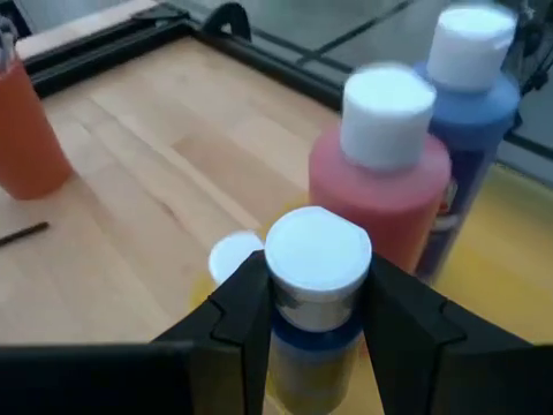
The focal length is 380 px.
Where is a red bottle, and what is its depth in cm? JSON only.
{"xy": [380, 163], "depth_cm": 11.2}
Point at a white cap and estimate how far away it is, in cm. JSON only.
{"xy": [475, 29], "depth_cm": 13.1}
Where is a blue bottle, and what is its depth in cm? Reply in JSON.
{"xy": [477, 99], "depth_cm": 14.2}
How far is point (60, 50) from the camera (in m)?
0.475
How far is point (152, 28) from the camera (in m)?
0.506
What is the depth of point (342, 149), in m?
0.121
